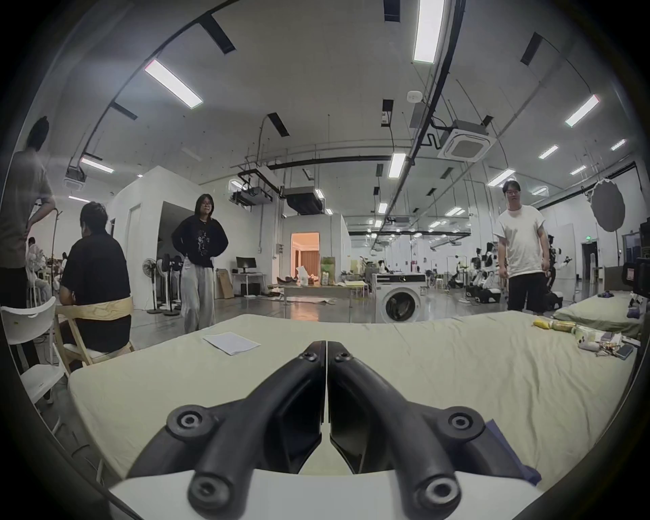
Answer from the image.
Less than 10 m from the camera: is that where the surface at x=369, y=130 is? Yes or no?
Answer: yes
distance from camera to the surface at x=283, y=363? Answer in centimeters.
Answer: The surface at x=283, y=363 sits about 56.6 cm away.
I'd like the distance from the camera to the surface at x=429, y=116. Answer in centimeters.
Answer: Around 250.5 cm.
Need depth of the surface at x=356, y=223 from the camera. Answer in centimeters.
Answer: The camera is 930.1 cm from the surface at x=356, y=223.
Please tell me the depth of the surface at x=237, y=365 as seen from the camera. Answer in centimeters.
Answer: The camera is 51.2 cm from the surface at x=237, y=365.
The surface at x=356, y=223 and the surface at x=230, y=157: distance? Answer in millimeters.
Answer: 6486 mm
